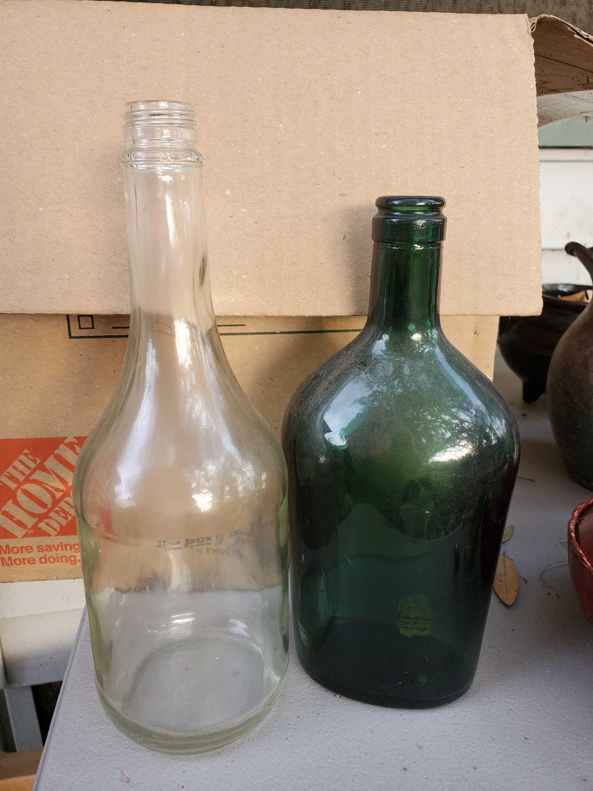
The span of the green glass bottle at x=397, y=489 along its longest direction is 23 cm.
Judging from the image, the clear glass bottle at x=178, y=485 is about 30 cm long.
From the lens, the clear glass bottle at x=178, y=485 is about 42 cm away.
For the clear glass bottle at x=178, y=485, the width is 10 cm.
